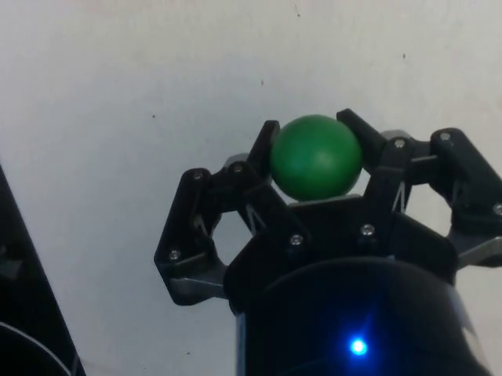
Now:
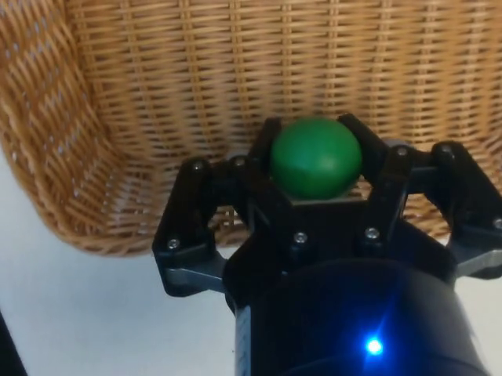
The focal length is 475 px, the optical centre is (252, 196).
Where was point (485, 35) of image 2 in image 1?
out of view
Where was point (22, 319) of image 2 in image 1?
out of view
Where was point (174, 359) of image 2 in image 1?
[106, 131]
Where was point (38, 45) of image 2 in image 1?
out of view
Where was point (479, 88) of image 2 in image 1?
out of view
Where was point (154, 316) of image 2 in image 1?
[81, 80]
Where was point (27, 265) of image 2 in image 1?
out of view
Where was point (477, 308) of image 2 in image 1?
[349, 49]
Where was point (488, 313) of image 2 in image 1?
[361, 55]
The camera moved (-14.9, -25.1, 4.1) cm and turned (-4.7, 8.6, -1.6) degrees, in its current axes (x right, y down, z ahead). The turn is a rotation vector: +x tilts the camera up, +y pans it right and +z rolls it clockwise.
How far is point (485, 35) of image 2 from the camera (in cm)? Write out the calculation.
Same point in image 1: out of view, so can't triangulate
Estimated depth: about 25.3 cm
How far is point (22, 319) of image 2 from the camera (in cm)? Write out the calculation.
Same point in image 1: out of view, so can't triangulate
Estimated depth: about 38.6 cm
